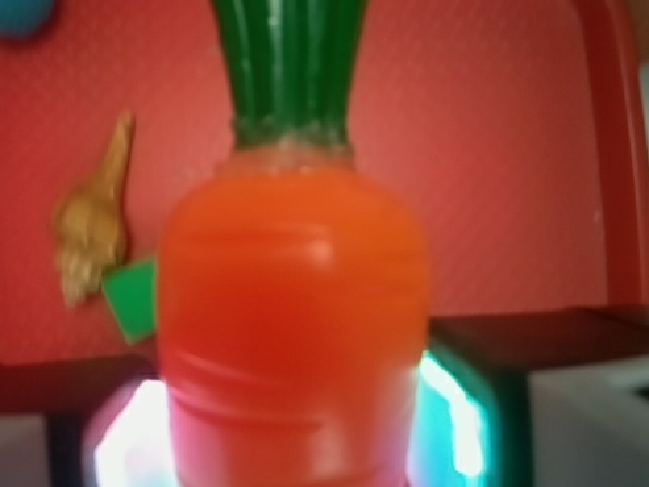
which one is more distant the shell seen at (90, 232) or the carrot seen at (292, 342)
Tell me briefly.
The shell is further.
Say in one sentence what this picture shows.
A toy carrot with a green top is held close to the camera above a red tray with a few small objects on it.
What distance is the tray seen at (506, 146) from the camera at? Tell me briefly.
That's 219mm.
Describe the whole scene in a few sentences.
A blurry orange toy carrot with a green top fills the middle of the view, between the dark parts of a gripper with bright light glowing on both sides. Behind it is a textured red tray holding a brownish-yellow spiral shell and a green block, with part of something blue in the top left corner.
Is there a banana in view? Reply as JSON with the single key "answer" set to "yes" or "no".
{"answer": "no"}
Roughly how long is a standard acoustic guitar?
About one metre
